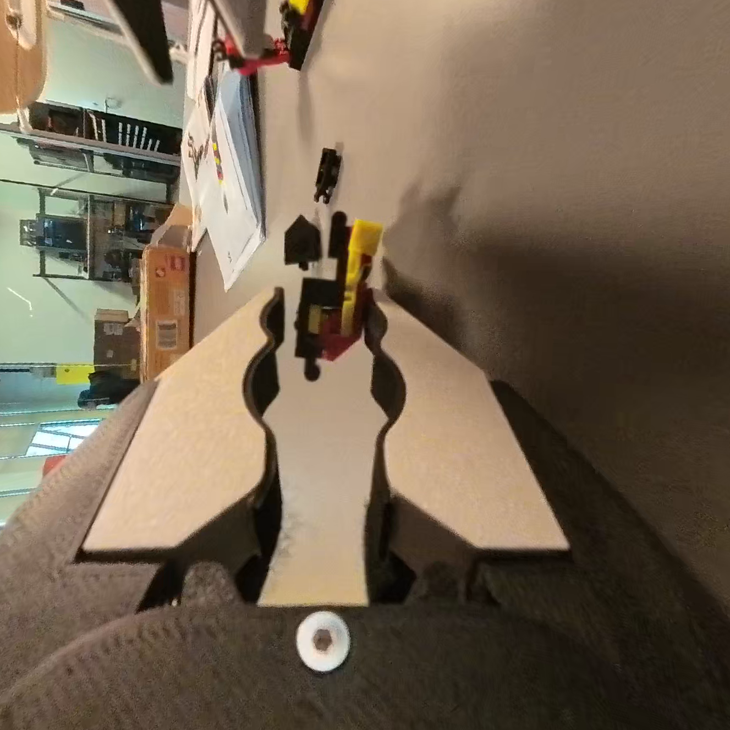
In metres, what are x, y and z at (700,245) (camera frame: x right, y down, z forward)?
(0.053, -0.019, 0.075)

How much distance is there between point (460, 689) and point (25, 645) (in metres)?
0.051

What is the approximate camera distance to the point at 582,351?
0.092 m

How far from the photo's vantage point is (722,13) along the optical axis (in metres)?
0.071

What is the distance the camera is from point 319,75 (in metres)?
0.198

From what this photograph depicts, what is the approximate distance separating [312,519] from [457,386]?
5.21 inches

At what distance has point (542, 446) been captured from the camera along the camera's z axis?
0.276ft

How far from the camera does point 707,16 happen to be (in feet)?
0.239

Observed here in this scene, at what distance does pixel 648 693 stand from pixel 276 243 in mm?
233

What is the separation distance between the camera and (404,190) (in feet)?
0.467

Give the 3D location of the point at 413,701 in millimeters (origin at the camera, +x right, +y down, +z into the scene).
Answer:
(5, 34, 48)

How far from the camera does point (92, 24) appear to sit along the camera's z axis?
254.1cm

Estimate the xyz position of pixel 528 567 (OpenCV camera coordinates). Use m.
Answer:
(0.022, 0.028, 0.066)

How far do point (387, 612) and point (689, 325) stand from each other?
0.065 meters

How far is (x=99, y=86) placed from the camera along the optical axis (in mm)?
3644

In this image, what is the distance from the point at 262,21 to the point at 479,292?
0.272 ft

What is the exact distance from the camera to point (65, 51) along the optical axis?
3.263 meters
